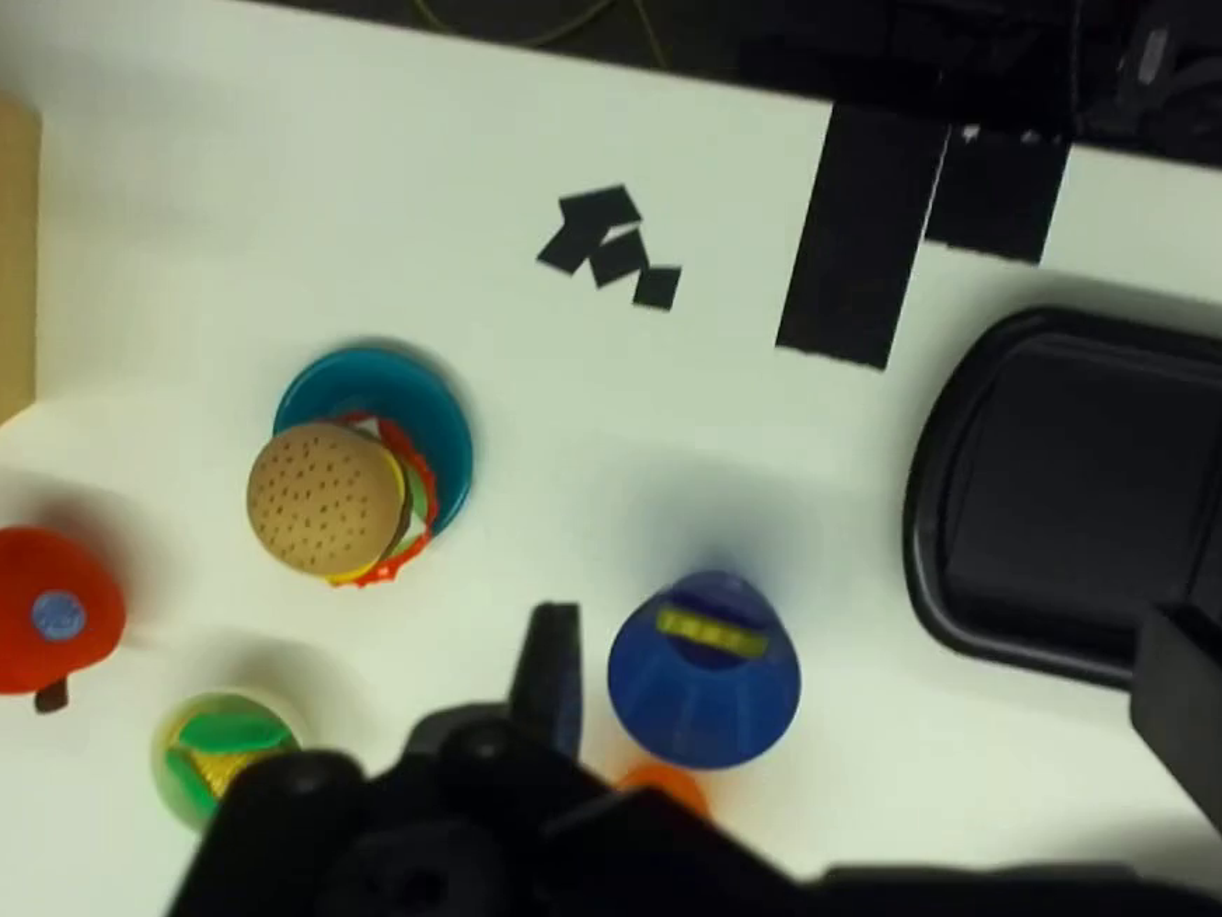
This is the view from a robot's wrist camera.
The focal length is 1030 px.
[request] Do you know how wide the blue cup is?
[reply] 3.1 in
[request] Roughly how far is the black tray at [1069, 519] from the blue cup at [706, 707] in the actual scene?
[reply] 7.1 in
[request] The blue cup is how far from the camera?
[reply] 16.9 in
